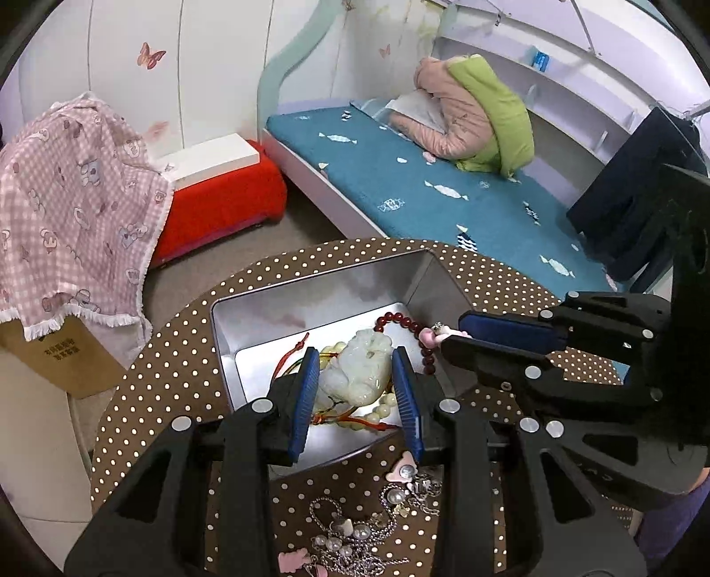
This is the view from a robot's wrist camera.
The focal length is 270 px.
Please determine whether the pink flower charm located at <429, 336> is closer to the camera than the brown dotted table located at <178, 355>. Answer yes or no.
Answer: yes
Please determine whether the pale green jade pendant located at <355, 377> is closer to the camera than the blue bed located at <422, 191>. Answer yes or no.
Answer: yes
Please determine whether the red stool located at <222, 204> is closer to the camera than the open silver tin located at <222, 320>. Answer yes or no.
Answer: no
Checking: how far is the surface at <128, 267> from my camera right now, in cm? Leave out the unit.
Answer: 66.4
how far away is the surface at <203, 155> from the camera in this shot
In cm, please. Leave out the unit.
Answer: 91.8
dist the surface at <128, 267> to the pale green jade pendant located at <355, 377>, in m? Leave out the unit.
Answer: 0.931
